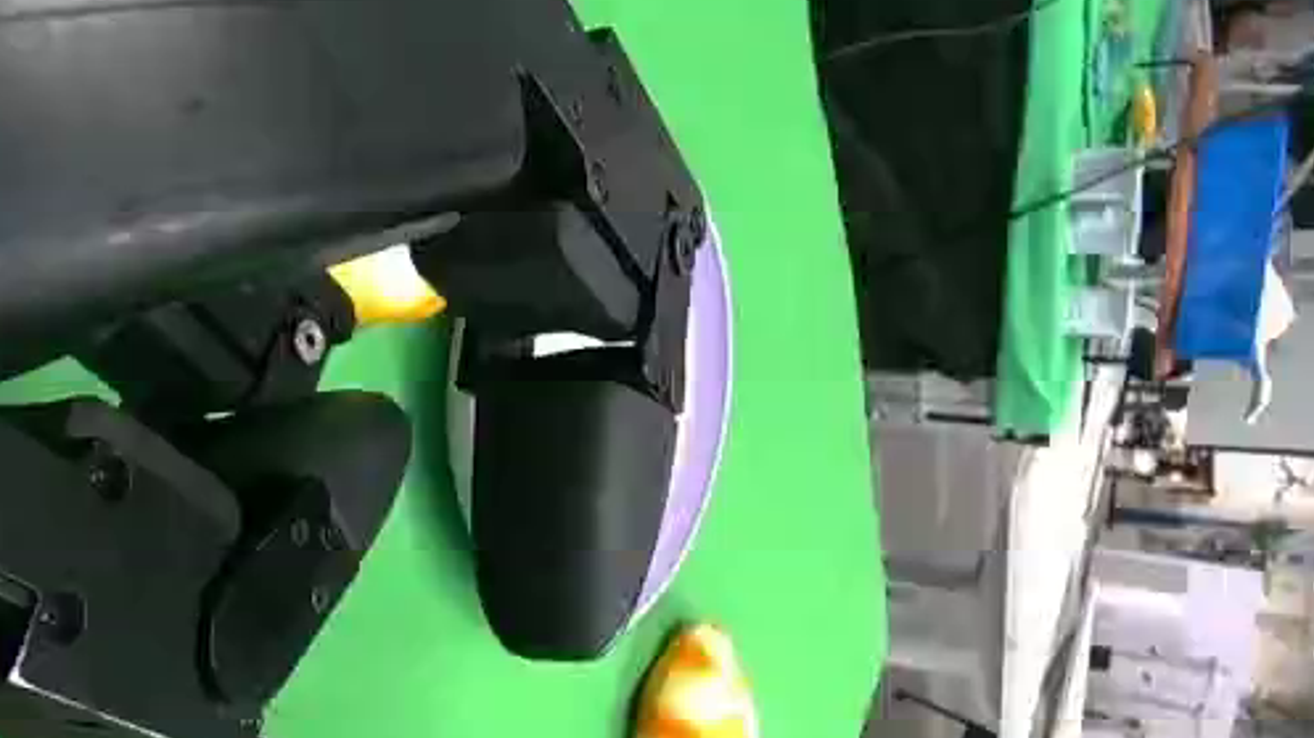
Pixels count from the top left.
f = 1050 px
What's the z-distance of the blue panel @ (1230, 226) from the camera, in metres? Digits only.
1.038

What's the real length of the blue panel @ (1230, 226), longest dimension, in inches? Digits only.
9.6

